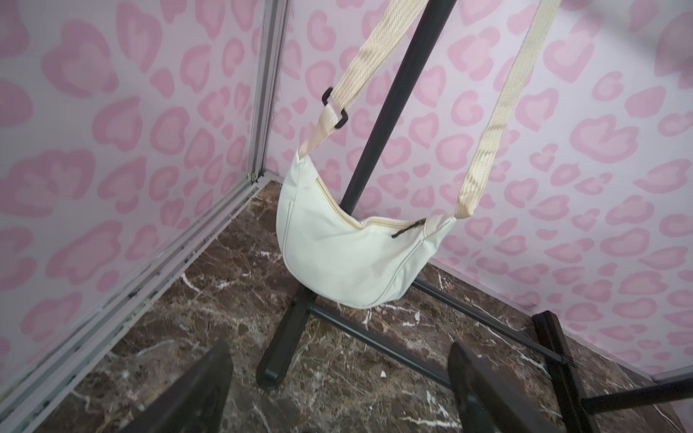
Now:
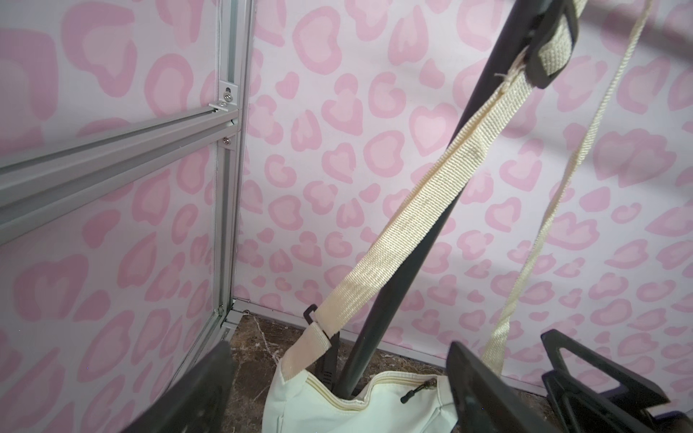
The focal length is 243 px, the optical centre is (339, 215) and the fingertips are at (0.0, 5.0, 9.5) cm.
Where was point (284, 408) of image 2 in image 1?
[295, 194]
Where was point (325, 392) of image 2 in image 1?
[329, 197]
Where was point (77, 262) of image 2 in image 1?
[155, 26]
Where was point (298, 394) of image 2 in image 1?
[308, 188]
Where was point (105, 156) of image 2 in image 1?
out of view
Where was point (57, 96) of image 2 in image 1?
out of view
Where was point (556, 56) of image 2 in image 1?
out of view
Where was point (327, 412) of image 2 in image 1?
[329, 213]
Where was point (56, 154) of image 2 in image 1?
out of view
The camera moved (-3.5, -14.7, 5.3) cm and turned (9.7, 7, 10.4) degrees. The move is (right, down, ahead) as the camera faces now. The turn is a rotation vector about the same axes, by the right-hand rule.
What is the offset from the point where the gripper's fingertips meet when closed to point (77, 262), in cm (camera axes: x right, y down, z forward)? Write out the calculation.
In image 1: (155, 26)
Lens distortion: small, but non-square pixels can throw off triangulation
Estimated depth ≈ 21.5 cm
Right of the camera ≈ -23.3 cm
Down from the camera ≈ 3.9 cm
Offset = (right, down, depth) - fingertips = (-23.3, 3.9, 21.5) - (0.0, 5.0, 9.5) = (-23.3, -1.1, 12.0) cm
Between the fingers? no
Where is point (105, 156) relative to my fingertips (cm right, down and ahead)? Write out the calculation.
In image 1: out of view, so can't triangulate
Estimated depth ≈ 19.9 cm
Right of the camera ≈ -19.2 cm
Down from the camera ≈ -4.6 cm
Offset = (right, down, depth) - fingertips = (-19.2, -4.6, 19.9) - (0.0, 5.0, 9.5) = (-19.2, -9.6, 10.4) cm
Between the fingers? no
